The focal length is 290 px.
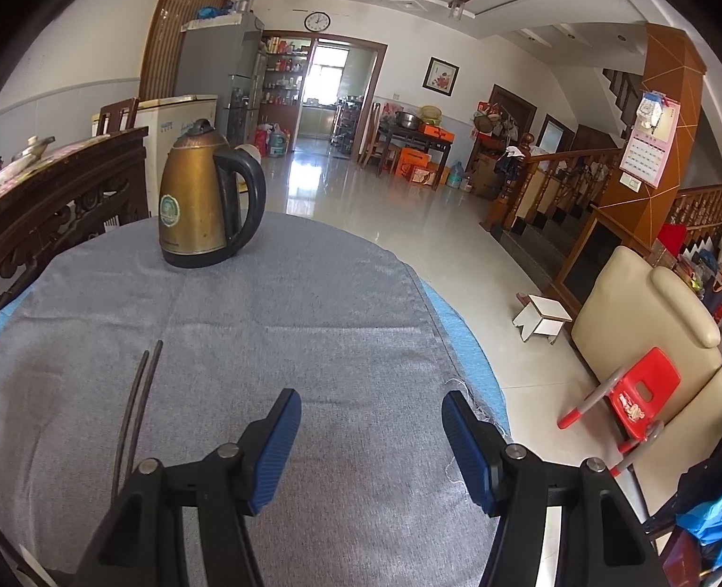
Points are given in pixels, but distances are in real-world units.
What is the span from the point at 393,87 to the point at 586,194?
311.8 centimetres

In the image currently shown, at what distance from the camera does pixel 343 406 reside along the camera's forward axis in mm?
294

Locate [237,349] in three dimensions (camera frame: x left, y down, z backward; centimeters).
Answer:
(14.8, 6.5, -32.1)

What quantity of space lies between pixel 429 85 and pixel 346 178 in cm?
225.1

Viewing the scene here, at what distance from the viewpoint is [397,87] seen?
141.83 inches

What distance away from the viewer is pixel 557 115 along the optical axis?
146.34 inches

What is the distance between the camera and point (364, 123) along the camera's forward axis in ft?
12.906

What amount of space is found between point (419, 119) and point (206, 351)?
4036 mm

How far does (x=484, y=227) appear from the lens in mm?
3032

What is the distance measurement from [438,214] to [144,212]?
2.764 m

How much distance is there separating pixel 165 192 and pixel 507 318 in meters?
1.803

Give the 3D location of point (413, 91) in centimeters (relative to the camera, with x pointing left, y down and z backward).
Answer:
(-77.5, -315.8, -365.7)

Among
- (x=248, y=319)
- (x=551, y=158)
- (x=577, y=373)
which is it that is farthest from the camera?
(x=551, y=158)

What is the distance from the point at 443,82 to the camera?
11.632 feet

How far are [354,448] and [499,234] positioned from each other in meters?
3.029

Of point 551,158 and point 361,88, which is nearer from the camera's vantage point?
point 551,158

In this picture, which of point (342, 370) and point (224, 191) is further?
point (224, 191)

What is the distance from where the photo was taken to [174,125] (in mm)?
1321

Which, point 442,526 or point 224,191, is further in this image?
point 224,191

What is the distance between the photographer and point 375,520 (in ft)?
0.654

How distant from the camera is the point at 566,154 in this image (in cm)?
228.3

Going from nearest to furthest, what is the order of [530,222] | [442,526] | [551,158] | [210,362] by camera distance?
[442,526], [210,362], [551,158], [530,222]

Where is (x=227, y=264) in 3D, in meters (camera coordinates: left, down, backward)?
(0.226, -0.053, -0.452)
